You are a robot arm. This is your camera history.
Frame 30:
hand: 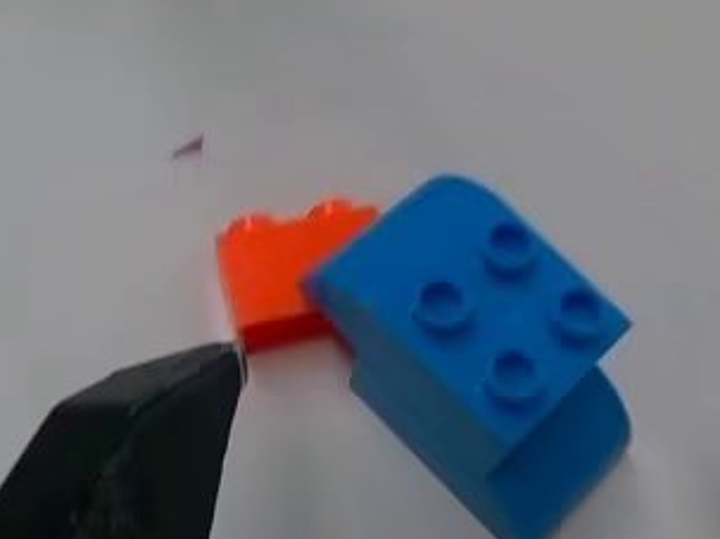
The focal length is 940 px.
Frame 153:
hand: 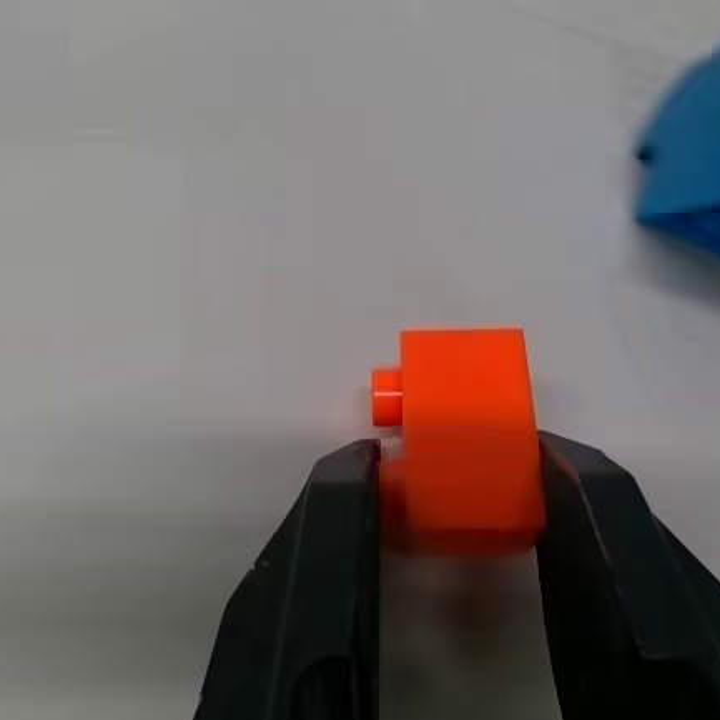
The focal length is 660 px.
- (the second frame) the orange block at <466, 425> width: 2 cm
